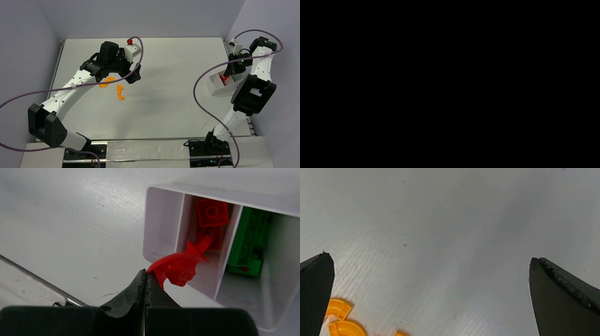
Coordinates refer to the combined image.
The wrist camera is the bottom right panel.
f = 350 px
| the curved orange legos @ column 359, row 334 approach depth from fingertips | 50 mm. |
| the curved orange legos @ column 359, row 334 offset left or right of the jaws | Left 77 mm. |
